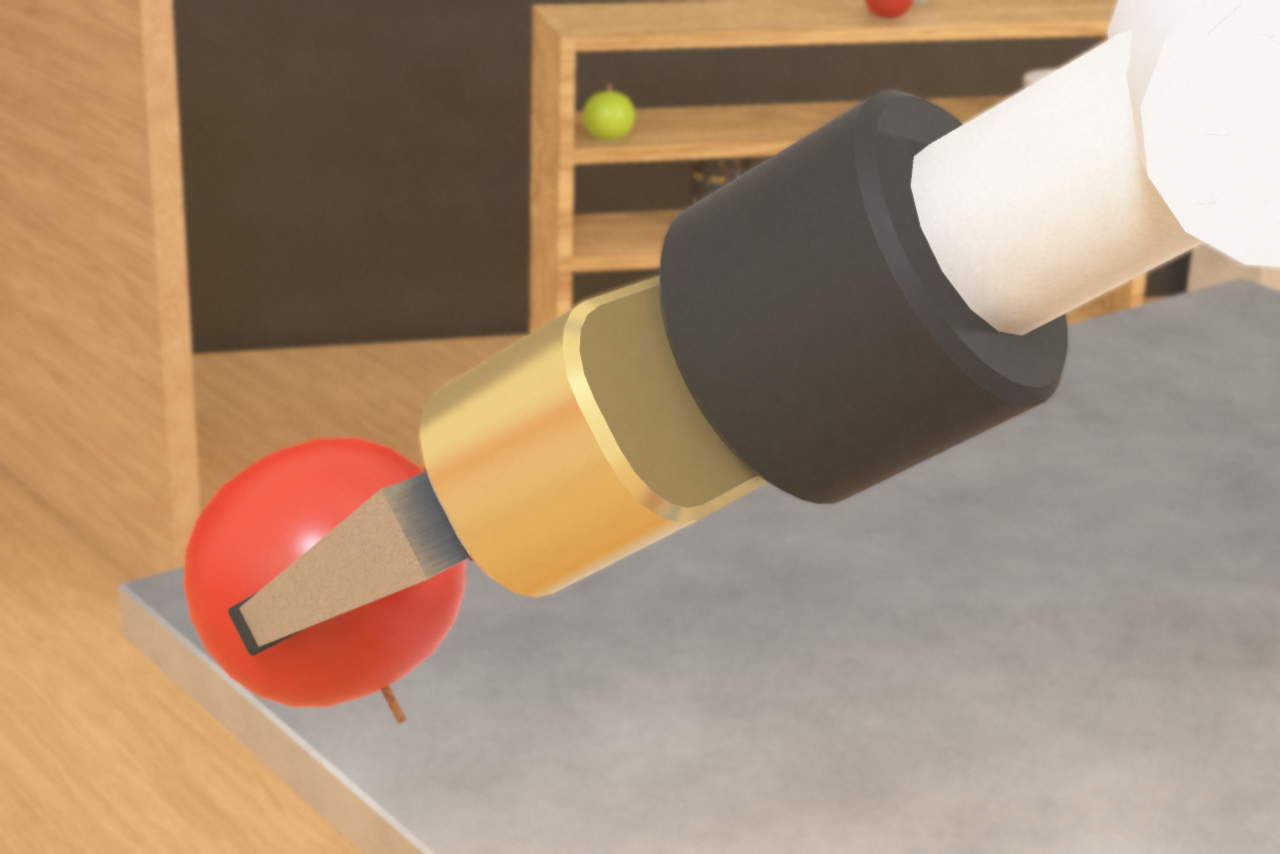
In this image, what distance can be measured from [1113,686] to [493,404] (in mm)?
617

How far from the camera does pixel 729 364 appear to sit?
17.92 inches

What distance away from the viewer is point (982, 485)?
1.205 meters

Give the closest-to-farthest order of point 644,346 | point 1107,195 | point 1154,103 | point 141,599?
point 1154,103 < point 1107,195 < point 644,346 < point 141,599

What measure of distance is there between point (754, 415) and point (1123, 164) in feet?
0.298

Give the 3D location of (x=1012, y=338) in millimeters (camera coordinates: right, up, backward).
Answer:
(76, 18, -455)

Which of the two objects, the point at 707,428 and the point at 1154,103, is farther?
the point at 707,428

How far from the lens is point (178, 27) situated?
3338mm

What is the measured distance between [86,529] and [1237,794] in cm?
221.4

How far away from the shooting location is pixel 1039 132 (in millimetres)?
430

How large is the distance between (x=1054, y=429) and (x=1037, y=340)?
32.75 inches

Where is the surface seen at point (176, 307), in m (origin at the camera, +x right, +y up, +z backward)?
(-0.539, 0.139, -2.580)

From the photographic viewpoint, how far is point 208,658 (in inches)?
39.59

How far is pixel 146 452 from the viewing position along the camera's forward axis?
8.823ft

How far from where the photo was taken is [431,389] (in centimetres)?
343.0

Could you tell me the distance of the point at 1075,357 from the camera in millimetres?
1390

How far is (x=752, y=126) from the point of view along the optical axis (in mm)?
2761

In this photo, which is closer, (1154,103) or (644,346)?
(1154,103)

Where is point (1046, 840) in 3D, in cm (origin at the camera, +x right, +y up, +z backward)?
(16.2, -16.5, -88.6)

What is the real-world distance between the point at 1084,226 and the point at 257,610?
0.215 metres

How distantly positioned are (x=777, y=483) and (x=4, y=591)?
8.044 ft

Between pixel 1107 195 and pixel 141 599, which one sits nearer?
pixel 1107 195

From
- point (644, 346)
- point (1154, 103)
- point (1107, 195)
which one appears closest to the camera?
point (1154, 103)
